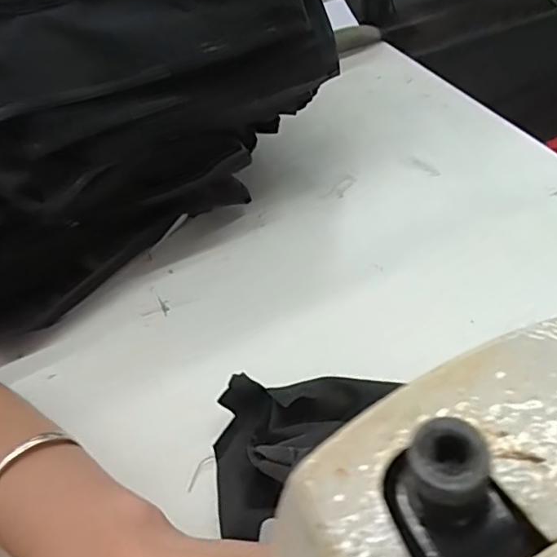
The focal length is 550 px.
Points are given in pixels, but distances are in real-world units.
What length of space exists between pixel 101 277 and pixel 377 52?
1.460ft

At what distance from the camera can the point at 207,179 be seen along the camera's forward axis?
1.374ft

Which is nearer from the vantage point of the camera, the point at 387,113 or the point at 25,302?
the point at 25,302

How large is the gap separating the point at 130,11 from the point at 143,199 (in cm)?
13.6

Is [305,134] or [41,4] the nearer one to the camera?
[41,4]

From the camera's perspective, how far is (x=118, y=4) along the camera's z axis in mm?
409

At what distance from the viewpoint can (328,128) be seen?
1.824 ft

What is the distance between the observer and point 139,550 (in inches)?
9.23

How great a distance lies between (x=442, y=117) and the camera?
579 millimetres

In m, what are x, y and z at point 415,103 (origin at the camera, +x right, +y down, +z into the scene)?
(0.151, -0.193, 0.590)

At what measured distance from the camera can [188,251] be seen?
44.6cm

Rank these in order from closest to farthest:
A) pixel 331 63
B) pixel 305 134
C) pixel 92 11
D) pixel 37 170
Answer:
pixel 37 170 < pixel 92 11 < pixel 331 63 < pixel 305 134

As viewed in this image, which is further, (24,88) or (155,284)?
(155,284)

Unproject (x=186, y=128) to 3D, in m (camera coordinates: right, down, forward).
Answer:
(-0.067, -0.110, 0.407)

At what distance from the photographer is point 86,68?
0.377 meters

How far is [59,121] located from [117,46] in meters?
0.071

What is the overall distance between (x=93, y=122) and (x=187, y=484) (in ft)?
0.774

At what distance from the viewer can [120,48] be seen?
0.387 meters

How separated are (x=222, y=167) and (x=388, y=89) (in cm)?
27.5

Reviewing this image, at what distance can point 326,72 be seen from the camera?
0.455 metres

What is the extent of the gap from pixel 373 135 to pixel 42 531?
460mm

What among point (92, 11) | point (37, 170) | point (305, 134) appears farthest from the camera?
point (305, 134)

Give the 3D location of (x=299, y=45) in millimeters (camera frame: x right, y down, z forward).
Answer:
(17, -178, 415)
